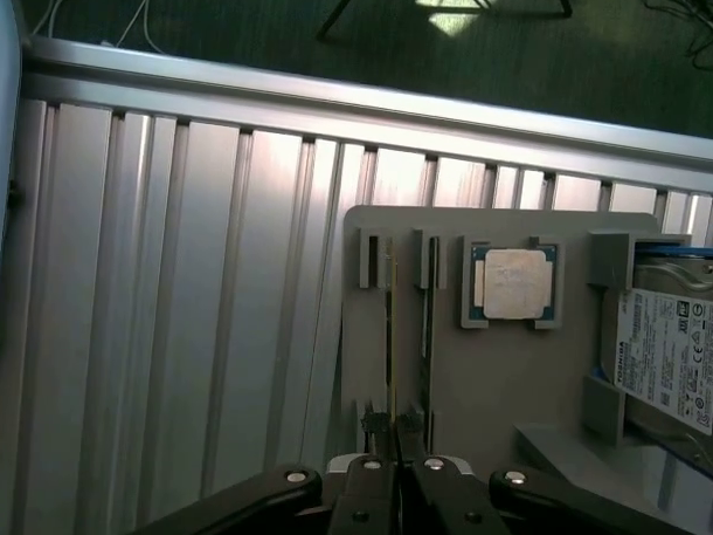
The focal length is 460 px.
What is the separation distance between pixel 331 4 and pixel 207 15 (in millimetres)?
296

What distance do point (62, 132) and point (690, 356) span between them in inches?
14.79

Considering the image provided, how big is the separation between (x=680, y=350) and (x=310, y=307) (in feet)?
0.678

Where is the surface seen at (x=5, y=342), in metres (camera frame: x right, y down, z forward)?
(-0.224, 0.048, 0.291)

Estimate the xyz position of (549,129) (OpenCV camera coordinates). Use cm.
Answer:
(12.8, -9.1, 30.2)

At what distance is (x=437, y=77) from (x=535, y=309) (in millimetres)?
965

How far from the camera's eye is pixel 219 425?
0.986ft

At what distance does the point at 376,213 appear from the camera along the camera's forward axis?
0.961 ft

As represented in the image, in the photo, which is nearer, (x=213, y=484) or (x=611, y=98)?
(x=213, y=484)

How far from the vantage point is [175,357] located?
0.297 meters

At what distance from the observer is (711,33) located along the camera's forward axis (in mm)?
1157

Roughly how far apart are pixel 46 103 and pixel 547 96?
3.687ft

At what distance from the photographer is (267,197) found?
0.970ft

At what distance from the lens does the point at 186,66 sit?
287mm

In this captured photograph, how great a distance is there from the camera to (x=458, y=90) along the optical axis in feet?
3.672

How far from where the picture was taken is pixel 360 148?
297mm

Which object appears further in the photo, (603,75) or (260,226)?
(603,75)

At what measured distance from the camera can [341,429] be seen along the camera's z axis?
0.300 meters

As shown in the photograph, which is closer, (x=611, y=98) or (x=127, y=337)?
(x=127, y=337)

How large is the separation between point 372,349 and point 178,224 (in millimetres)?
148

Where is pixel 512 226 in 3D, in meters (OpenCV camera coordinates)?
(0.101, -0.026, 0.297)
